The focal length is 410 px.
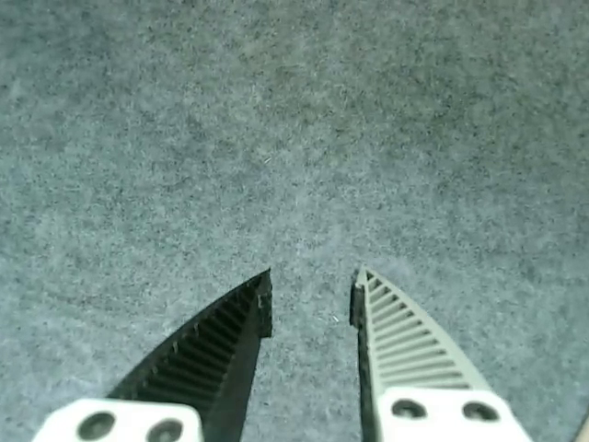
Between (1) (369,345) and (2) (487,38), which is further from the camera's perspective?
(2) (487,38)

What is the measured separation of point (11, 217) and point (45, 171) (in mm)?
23

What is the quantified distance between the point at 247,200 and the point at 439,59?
106 millimetres

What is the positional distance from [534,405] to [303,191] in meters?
0.13

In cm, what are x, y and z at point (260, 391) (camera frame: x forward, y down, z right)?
(16.7, 6.9, -1.4)

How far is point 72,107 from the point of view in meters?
0.18

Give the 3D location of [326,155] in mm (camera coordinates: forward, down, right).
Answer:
(179, -28, 14)

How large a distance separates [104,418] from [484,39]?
0.20 metres

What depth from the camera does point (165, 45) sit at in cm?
18.3

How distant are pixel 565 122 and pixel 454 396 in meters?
0.16

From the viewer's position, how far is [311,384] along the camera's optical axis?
16.8cm

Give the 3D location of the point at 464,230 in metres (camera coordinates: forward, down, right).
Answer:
(0.177, 0.004, 0.072)

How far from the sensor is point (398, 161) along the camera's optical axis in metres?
0.18

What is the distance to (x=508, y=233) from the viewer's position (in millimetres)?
178

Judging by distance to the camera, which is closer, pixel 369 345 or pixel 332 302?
pixel 369 345

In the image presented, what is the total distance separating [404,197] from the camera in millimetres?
178

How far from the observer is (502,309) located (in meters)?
0.17

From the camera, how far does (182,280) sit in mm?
171

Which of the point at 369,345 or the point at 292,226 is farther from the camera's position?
the point at 292,226

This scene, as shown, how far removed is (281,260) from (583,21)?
0.18 metres

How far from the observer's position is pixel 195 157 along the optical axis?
0.18 m
